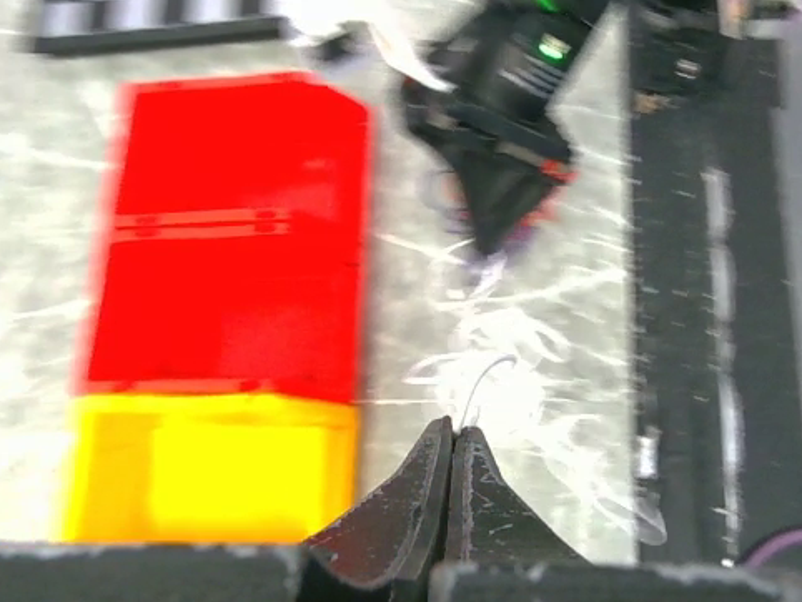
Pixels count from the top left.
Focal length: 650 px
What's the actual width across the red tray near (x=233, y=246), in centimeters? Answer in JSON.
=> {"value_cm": 18.3}
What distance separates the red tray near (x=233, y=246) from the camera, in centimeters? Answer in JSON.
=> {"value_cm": 46.9}
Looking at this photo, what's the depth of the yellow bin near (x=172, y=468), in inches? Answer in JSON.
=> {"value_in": 19.6}
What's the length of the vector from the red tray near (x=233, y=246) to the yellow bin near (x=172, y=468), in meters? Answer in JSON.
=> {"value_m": 0.177}
